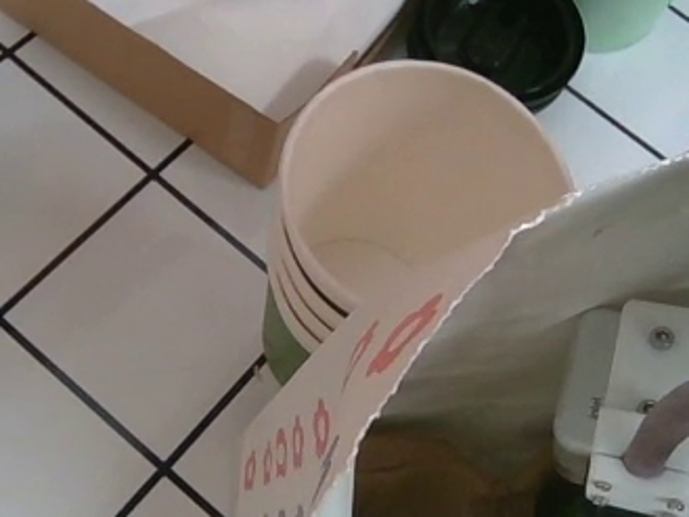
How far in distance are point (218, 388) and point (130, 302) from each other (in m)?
0.056

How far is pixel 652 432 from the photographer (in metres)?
0.166

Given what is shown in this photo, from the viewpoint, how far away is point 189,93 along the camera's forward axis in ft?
1.231

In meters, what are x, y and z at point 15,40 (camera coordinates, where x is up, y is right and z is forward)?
(0.111, -0.167, 0.411)

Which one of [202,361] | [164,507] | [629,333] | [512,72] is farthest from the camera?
[512,72]

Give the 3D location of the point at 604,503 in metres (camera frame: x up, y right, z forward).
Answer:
(-0.055, 0.059, 0.190)

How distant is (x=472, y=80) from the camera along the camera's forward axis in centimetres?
25.6

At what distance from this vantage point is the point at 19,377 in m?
0.345

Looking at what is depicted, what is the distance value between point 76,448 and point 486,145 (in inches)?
8.16

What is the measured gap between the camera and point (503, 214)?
0.925 ft

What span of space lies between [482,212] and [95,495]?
0.193 metres

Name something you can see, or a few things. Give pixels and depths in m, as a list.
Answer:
- spare black lid [495, 21]: 0.454 m
- shallow brown tray [105, 49]: 0.385 m

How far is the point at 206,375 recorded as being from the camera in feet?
1.190

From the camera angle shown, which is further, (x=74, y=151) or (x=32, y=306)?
(x=74, y=151)

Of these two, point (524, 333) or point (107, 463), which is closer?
point (524, 333)

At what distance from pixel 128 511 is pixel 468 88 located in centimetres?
21.4

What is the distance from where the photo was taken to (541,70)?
445 millimetres

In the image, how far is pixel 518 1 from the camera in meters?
0.453
